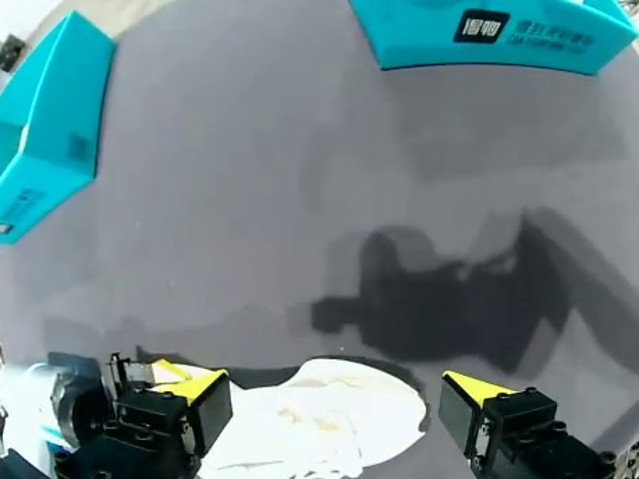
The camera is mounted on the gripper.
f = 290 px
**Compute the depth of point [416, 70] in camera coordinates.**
Point [416, 70] has a depth from the camera of 283 millimeters.

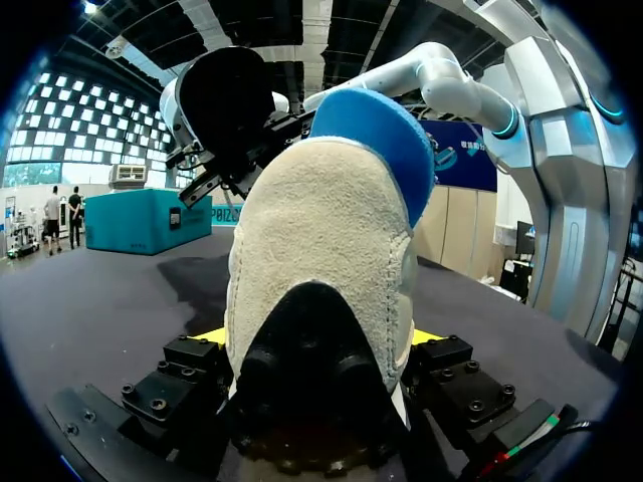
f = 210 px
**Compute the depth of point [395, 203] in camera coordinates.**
Point [395, 203] has a depth from the camera of 65 millimeters.

